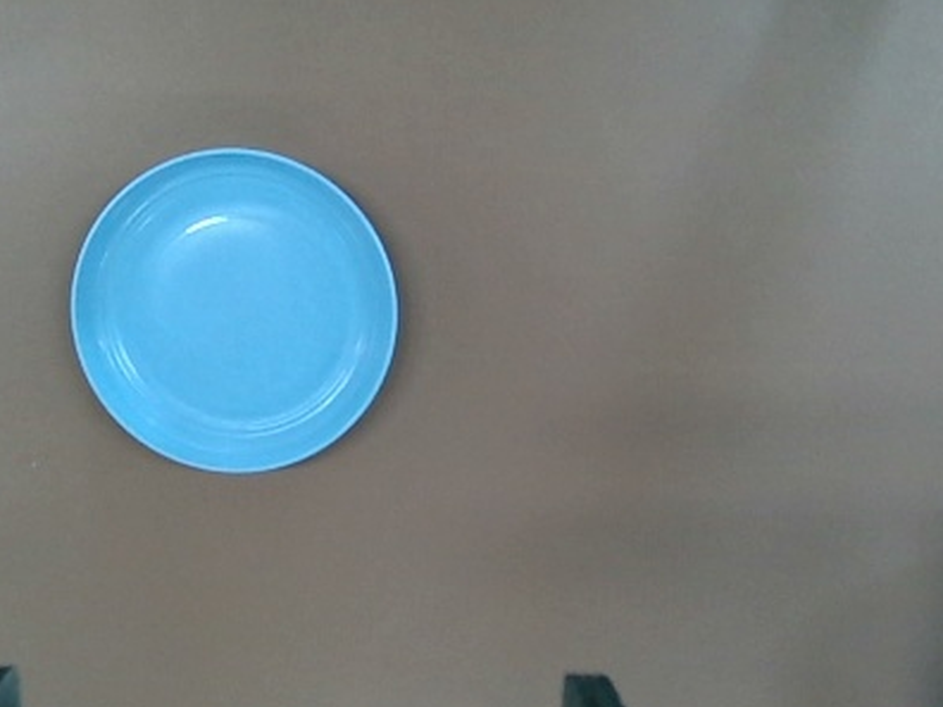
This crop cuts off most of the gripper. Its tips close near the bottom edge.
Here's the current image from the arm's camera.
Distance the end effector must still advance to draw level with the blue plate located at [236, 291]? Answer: 42.3 cm from the fingertips.
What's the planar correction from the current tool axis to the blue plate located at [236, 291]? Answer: Move the gripper 6.3 cm left and 5.5 cm up.
